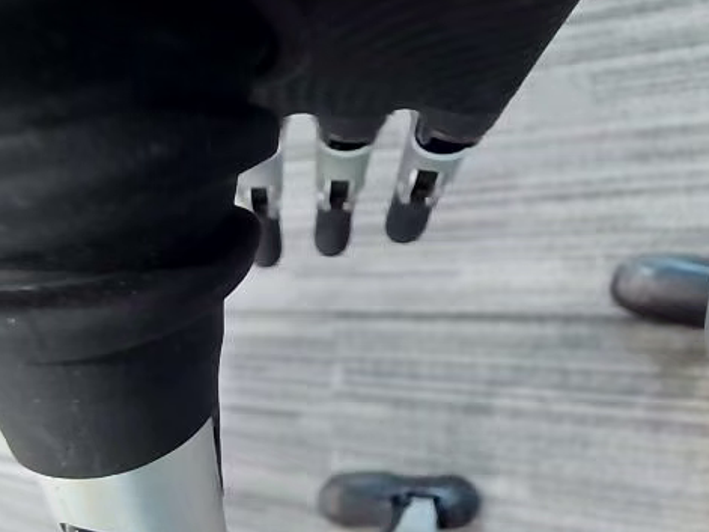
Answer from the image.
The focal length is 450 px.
Q1. In three-dimensional space, how far apart are the spot at pixel 684,264 and the spot at pixel 589,323?
A1. 10.6 centimeters

Q2. Distance from the spot at pixel 416,172 to the spot at pixel 437,26?
A2. 7.4 centimeters

Q3. Checking: how far is the spot at pixel 626,266 from my camera right now?
A3. 54.1 centimeters

Q4. what depth is the spot at pixel 684,264 at
A4. 52.4 centimeters

Q5. Who is nearer to the camera, the spot at pixel 589,323 or the spot at pixel 437,26?
A5. the spot at pixel 437,26

Q6. Can you see whether the spot at pixel 584,475 or the spot at pixel 416,172 is farther from the camera?
A6. the spot at pixel 584,475

Q7. Guess how far the spot at pixel 495,427 is from the lens.
A7. 55.1 centimeters

Q8. Measure the spot at pixel 495,427 to the spot at pixel 584,475, straight line.
A8. 9.9 centimeters

